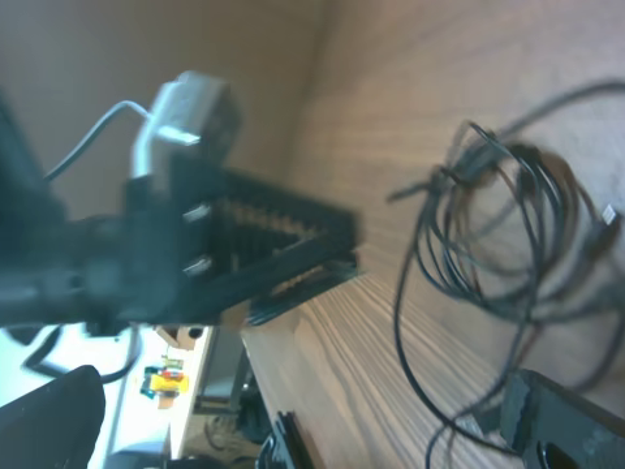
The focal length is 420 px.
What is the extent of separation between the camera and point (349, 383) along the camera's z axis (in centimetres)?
44.4

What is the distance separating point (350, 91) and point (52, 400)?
599mm

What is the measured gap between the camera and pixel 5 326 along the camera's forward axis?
20.8 cm

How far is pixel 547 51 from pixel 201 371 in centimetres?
206.4

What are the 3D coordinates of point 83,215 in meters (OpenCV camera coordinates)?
(-0.442, -0.036, 0.810)

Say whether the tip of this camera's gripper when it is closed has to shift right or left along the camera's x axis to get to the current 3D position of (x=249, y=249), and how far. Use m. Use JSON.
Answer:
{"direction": "left", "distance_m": 0.025}

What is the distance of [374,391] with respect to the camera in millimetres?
396

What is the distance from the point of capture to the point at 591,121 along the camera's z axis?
24.5cm

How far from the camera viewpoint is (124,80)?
77.7 centimetres

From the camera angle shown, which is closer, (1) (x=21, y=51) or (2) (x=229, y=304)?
(2) (x=229, y=304)

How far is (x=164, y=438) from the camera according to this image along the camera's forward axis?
238.0 cm

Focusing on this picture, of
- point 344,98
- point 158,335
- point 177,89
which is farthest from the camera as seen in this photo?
point 158,335

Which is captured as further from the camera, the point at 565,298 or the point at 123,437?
the point at 123,437

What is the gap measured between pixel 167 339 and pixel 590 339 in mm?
2162

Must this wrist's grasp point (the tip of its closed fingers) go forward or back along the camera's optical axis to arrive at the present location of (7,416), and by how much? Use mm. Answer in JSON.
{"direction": "back", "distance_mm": 28}

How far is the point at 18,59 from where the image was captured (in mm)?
731

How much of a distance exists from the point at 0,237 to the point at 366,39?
21.36 inches

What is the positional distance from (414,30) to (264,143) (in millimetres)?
452

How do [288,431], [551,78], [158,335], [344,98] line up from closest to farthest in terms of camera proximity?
1. [551,78]
2. [288,431]
3. [344,98]
4. [158,335]

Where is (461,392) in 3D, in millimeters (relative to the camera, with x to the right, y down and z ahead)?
(104, 111, 295)

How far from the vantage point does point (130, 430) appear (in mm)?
2344

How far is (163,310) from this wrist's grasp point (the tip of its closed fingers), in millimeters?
78

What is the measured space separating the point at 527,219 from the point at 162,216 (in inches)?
8.94

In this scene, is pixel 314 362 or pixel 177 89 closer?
pixel 177 89

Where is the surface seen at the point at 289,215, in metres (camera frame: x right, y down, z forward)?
(-0.009, -0.008, 0.172)

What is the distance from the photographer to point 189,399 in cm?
206.0

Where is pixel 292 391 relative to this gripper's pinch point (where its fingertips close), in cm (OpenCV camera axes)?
(-2.7, 18.4, 49.3)
